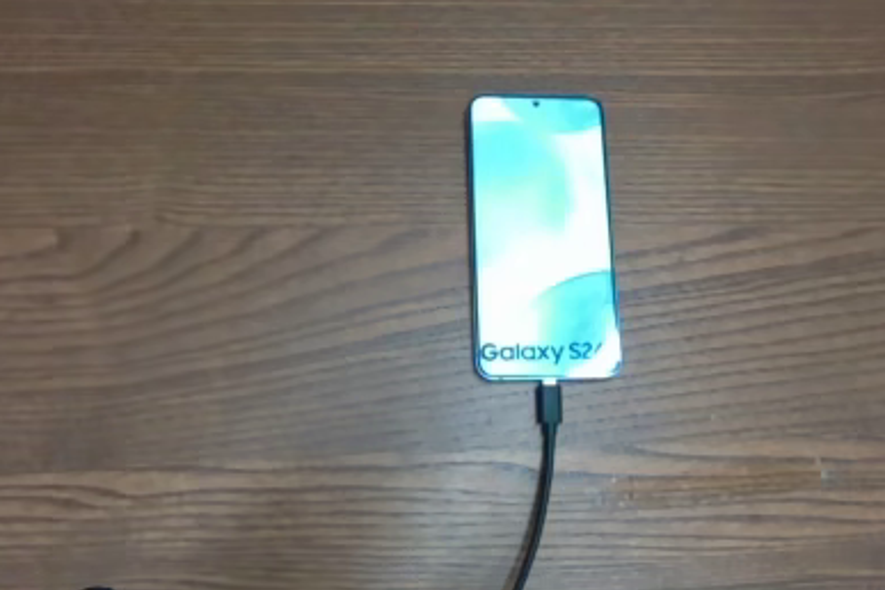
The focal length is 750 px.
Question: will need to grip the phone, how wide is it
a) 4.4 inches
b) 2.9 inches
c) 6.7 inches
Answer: b)

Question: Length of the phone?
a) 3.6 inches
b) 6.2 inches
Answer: b)

